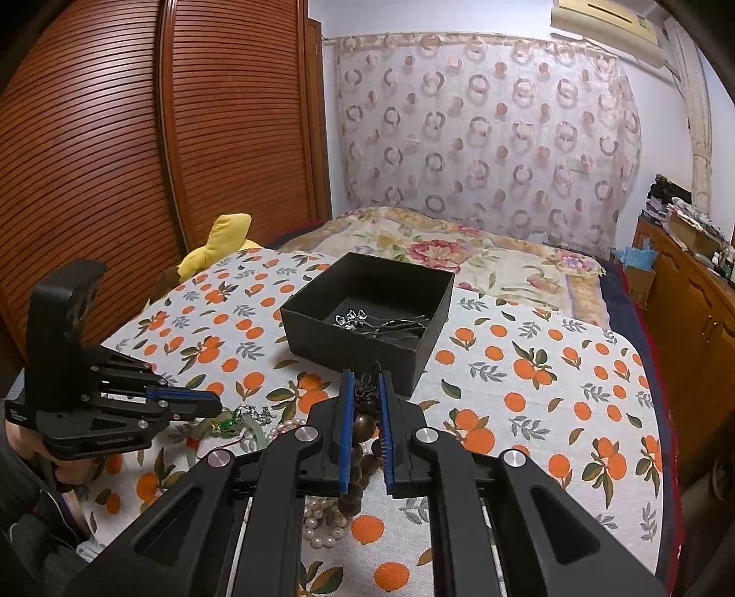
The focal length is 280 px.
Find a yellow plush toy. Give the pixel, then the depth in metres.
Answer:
(220, 243), 0.611 metres

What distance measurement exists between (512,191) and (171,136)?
1.977 m

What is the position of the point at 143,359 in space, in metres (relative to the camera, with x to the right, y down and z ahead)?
(-0.275, 0.062, 0.266)

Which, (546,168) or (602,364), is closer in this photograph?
(602,364)

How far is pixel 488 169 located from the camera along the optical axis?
167.1cm

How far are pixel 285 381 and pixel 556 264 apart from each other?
121.7 centimetres

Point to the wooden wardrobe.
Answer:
(115, 160)

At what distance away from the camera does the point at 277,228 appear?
46.29 inches

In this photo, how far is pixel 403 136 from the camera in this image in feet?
5.914

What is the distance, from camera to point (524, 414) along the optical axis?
202 mm

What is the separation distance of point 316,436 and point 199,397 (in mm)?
154

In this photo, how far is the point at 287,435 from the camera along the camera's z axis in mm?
76

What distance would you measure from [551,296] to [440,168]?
1.407 meters

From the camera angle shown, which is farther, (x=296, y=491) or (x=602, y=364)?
(x=602, y=364)

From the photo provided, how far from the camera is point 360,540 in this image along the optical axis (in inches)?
5.27

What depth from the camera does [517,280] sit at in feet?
3.058

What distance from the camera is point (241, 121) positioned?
0.813 meters

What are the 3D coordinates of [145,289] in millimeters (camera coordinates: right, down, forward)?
(-714, -67, 709)

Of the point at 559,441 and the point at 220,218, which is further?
the point at 220,218

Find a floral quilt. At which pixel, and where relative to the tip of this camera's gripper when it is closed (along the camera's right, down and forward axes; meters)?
(459, 256), offset (0.375, -0.250, 0.956)
